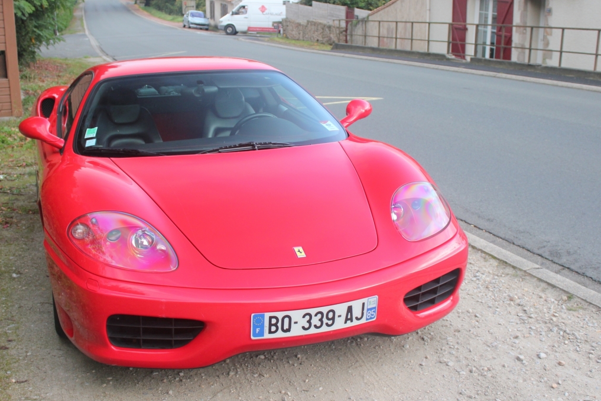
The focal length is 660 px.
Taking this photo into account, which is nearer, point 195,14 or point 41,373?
point 41,373

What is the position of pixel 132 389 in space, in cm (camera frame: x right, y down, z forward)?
(-75, 84, 293)

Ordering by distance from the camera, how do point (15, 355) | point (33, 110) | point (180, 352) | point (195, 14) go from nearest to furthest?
point (180, 352) → point (15, 355) → point (33, 110) → point (195, 14)

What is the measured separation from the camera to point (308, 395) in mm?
2903

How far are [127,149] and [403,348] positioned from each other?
1770mm

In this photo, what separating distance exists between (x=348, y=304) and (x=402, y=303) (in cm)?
30

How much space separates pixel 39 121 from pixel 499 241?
10.7 feet

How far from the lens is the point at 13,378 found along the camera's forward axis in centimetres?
299

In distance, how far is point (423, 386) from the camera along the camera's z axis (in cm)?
298

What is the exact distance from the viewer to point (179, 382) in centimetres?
300

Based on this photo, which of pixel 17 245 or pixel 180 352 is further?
pixel 17 245

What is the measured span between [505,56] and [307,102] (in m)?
21.0

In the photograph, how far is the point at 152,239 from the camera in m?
2.83

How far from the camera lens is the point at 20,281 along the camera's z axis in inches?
160

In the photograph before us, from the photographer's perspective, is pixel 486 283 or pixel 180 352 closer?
pixel 180 352

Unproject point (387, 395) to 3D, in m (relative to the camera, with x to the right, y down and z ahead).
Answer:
(0.38, 0.85, 2.91)

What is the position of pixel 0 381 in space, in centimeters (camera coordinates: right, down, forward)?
(-135, 81, 296)

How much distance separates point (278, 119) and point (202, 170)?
2.91 feet

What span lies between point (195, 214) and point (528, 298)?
2.05 meters

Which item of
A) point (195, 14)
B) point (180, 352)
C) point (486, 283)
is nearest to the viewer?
point (180, 352)

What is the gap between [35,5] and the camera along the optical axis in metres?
14.1

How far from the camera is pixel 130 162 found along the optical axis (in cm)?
339

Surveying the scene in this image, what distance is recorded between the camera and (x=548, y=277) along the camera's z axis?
413 centimetres
